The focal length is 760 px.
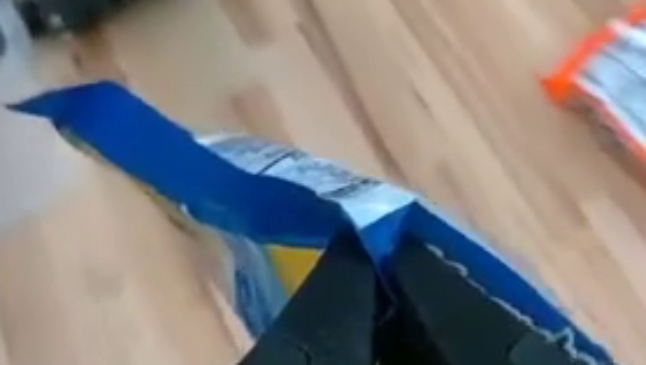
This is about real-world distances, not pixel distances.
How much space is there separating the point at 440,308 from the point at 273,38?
1.650ft

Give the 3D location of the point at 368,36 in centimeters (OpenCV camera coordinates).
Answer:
(3.3, -10.9, 55.6)

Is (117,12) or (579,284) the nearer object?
(579,284)

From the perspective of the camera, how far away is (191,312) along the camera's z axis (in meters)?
0.487

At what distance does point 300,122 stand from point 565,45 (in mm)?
196

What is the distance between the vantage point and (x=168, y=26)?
585 mm

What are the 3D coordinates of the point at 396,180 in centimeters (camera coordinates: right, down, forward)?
(4.8, -0.2, 50.7)

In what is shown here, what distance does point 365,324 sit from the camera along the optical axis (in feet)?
0.254

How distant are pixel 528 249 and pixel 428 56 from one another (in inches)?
6.17

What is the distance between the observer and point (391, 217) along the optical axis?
10.0 centimetres

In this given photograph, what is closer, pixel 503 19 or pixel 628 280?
pixel 628 280

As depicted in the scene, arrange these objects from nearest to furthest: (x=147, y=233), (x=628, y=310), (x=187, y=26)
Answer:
1. (x=628, y=310)
2. (x=147, y=233)
3. (x=187, y=26)

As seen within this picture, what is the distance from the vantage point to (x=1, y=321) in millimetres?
502

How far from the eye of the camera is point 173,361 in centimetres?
47.6

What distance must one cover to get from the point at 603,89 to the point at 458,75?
9.8 cm

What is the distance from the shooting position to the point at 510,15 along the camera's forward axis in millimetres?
547

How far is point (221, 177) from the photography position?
4.74 inches

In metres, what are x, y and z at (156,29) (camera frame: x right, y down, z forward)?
(-0.131, -0.121, 0.586)

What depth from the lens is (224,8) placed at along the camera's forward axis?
585mm

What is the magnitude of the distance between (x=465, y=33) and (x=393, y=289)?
0.482 m

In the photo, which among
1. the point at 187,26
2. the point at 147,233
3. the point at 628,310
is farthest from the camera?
the point at 187,26
